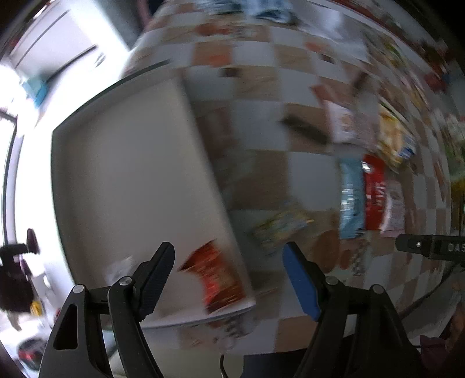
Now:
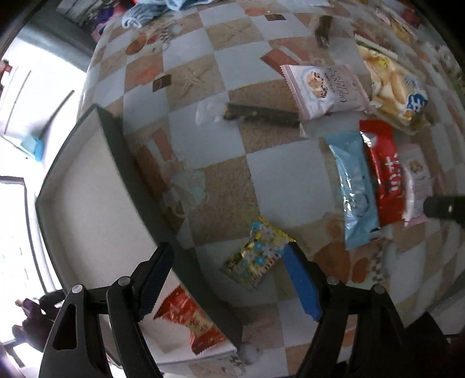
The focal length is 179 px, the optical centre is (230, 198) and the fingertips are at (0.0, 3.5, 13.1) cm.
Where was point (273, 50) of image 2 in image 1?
[320, 85]
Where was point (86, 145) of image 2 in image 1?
[137, 95]
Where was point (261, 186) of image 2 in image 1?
[294, 177]
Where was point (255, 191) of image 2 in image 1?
[289, 179]
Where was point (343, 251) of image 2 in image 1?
[336, 238]
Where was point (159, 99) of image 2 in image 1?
[224, 85]
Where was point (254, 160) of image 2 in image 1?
[292, 157]
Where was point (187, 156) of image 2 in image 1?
[242, 137]
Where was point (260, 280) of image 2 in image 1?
[278, 249]
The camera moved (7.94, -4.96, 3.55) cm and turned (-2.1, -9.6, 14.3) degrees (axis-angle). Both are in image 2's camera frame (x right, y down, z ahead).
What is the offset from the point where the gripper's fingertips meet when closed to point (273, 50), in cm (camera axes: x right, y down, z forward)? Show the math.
Match in image 1: (320, 85)
Lens distortion: too large to triangulate
Depth ~ 16.6 cm
Right of the camera ~ 5.4 cm
Down from the camera ~ -19.0 cm
From the fingertips = (right, down, depth) - fingertips = (5.4, -19.0, 16.6) - (0.0, 3.5, 13.1) = (5.4, -22.5, 3.5) cm
Between the fingers? no
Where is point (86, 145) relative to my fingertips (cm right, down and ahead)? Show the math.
Match in image 1: (137, 95)
Lens distortion: too large to triangulate
Depth ~ 20.1 cm
Right of the camera ~ -22.5 cm
Down from the camera ~ -8.1 cm
From the fingertips = (right, down, depth) - fingertips = (-22.5, -8.1, 20.1) - (0.0, 3.5, 13.1) = (-22.5, -11.6, 7.0) cm
Between the fingers? no
